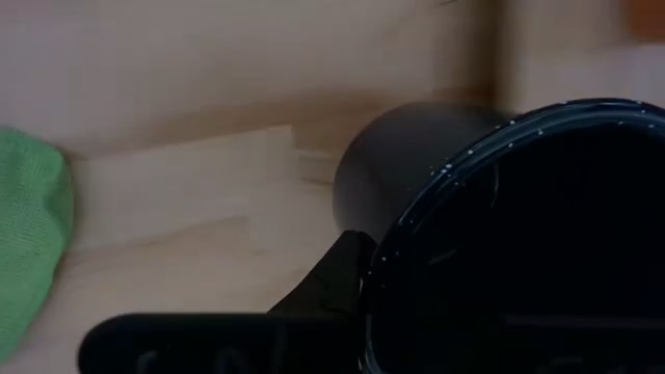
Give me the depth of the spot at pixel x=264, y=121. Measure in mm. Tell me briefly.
Roughly 179 mm.

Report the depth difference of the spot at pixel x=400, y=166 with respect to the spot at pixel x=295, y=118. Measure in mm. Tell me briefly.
Looks like -87 mm.

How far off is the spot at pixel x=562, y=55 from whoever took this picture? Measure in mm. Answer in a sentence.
It's 166 mm away.

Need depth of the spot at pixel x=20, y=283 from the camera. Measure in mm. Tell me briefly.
Looks like 163 mm.

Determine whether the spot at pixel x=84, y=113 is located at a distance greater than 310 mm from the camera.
No

